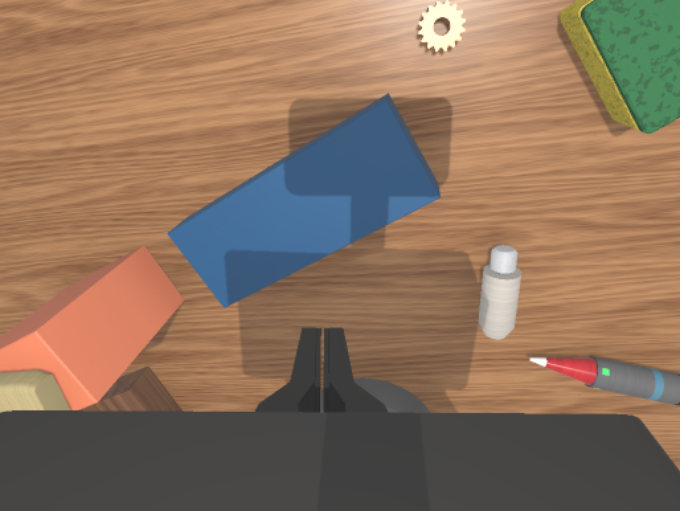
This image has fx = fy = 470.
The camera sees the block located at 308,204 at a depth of 24.8 cm.
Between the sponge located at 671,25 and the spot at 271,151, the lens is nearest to the sponge located at 671,25.
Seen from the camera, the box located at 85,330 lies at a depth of 24.0 cm.
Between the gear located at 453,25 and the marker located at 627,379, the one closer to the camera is the gear.
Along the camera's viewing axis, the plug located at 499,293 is 26.4 cm out.
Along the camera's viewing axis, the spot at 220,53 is 24.8 cm out.
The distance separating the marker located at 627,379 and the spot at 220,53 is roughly 29.7 cm.
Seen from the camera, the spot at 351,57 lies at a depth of 24.0 cm.
